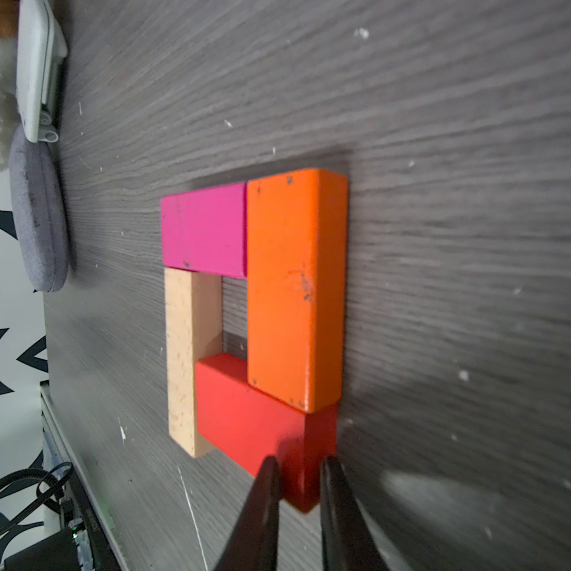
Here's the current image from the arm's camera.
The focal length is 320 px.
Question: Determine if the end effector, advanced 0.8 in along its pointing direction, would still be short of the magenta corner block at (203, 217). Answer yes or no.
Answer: yes

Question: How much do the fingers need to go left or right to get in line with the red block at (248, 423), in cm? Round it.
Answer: 2 cm to the left

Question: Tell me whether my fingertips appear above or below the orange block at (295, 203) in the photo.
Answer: below

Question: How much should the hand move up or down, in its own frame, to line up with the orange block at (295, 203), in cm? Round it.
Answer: 7 cm up

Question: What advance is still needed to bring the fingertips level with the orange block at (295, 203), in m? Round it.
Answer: 0.02 m

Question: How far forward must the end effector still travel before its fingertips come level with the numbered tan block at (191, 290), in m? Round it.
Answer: 0.05 m

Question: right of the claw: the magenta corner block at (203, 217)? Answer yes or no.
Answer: no

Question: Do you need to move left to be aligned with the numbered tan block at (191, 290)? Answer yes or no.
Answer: yes

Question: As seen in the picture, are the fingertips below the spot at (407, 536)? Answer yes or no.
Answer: no

